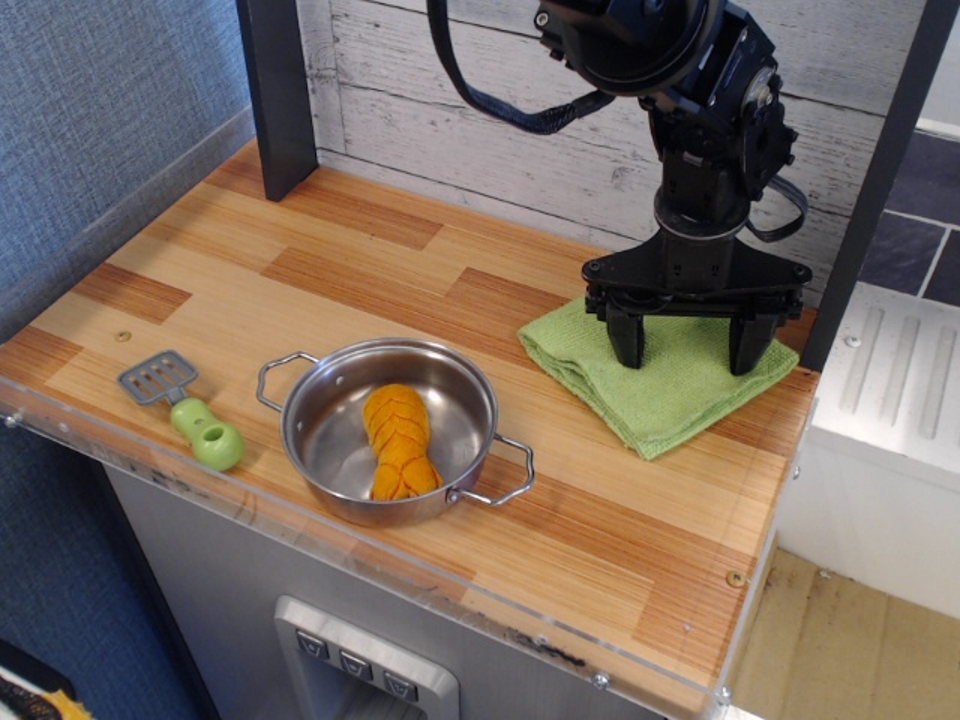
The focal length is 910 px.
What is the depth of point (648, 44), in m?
0.258
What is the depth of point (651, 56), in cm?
26.2
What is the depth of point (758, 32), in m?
0.307
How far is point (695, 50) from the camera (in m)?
0.271
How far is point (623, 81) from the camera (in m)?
0.275
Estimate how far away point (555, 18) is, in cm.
26.2
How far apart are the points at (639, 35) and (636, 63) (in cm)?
1.8
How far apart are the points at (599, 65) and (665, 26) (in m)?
0.024
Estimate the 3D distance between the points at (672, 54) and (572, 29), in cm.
3.0
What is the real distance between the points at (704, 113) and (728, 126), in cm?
2.3
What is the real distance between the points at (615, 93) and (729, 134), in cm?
6.8
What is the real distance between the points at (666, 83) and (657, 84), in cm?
0.3
